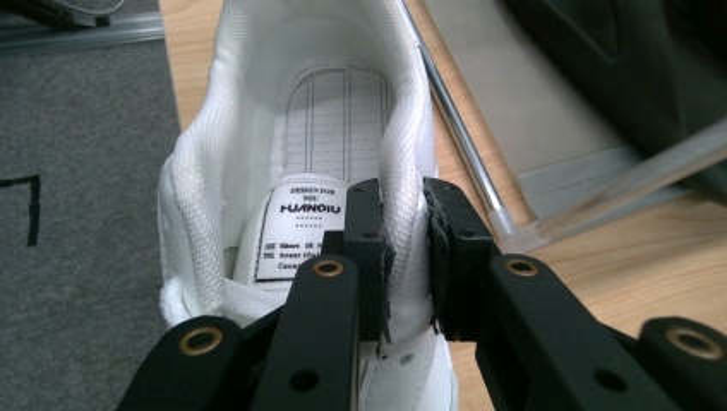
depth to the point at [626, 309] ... 21.6 centimeters
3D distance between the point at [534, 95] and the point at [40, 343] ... 93.7 centimeters
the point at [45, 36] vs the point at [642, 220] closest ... The point at [642, 220]
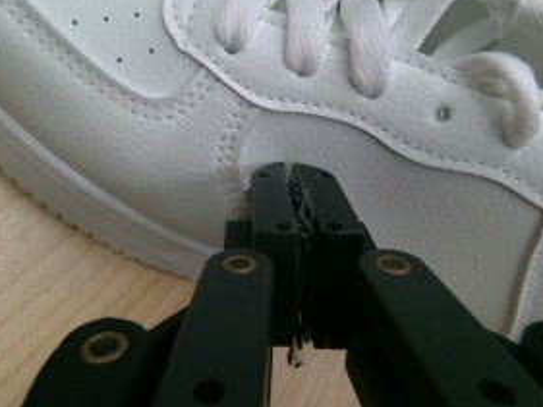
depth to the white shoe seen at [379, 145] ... 10.1 centimeters
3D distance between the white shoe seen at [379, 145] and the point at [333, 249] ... 3.5 centimeters
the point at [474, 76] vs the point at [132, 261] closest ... The point at [474, 76]
